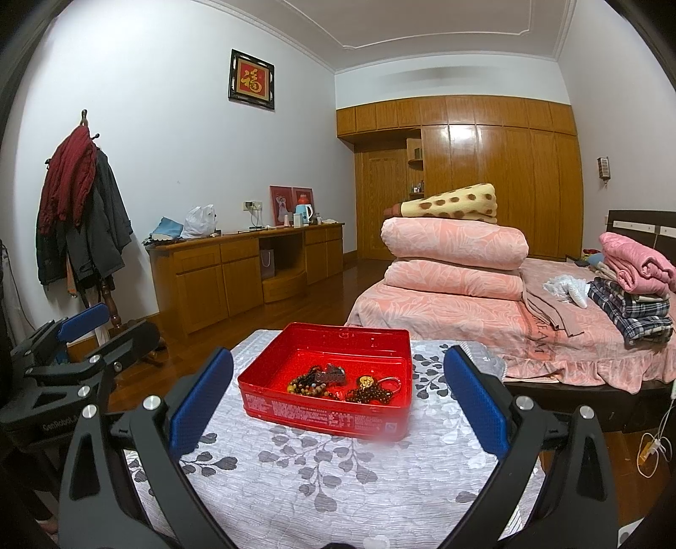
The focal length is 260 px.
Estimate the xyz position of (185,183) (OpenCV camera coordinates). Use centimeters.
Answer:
(-126.0, -77.5, 176.6)

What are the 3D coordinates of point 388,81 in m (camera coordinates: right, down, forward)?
(0.737, -2.924, 3.014)

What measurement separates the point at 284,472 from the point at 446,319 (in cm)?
74.7

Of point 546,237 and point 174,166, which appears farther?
point 546,237

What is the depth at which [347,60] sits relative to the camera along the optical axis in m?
2.956

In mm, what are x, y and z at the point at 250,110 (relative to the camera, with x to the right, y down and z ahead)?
(-919, -1741, 2183)

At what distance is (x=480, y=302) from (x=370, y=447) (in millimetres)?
833

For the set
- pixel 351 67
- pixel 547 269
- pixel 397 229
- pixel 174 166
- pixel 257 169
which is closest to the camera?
pixel 397 229

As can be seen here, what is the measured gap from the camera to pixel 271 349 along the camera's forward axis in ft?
1.473

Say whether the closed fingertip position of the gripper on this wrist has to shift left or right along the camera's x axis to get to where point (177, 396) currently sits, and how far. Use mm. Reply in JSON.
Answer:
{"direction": "left", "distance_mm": 53}

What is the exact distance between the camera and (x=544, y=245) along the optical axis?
2518mm

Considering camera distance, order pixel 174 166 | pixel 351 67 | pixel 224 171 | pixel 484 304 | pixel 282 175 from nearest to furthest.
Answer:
1. pixel 484 304
2. pixel 174 166
3. pixel 224 171
4. pixel 282 175
5. pixel 351 67

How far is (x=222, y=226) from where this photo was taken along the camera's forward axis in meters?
2.173

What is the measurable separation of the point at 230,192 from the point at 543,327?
8.163 ft

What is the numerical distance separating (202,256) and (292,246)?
42.19 inches

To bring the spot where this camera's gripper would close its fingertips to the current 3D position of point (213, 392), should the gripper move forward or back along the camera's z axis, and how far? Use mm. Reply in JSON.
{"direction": "back", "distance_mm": 49}

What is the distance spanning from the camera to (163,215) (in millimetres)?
1640

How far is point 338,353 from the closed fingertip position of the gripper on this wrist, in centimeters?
42.0

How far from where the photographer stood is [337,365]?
0.495m

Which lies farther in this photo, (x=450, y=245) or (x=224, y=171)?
(x=224, y=171)

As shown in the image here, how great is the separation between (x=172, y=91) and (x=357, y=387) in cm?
243.6

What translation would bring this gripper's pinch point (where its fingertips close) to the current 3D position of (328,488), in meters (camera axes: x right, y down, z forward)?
(-0.013, 0.205, 0.095)

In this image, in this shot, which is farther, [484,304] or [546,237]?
[546,237]

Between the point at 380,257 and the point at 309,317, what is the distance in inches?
98.99

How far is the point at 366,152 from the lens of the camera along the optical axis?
396.8cm

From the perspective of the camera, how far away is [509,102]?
7.446ft

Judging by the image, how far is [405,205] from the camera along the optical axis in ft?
3.689
